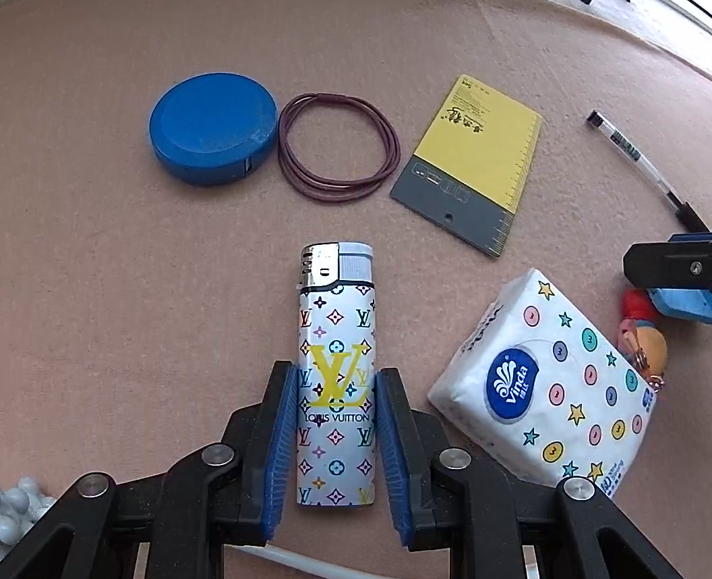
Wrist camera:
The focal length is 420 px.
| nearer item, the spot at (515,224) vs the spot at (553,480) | spot at (553,480) |
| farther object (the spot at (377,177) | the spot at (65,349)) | spot at (377,177) |
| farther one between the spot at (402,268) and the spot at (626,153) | spot at (626,153) |
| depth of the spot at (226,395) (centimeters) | 12.2 |
